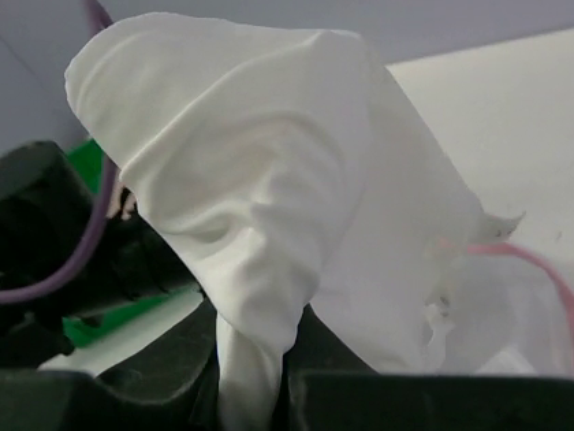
Looking at this photo, what's the depth of the spot at x=189, y=398? Report lengths in centimeters. Just the number.

6.1

Answer this for the image: the spot at x=115, y=140 closer to the camera than the spot at x=556, y=319? Return a boolean.

True

Depth of the spot at x=521, y=88 from the viewer? Report lengths in centimeters. Just the number.

59.0

I need to know: is the spot at x=94, y=359 over 40 cm from the camera? Return a boolean.

True

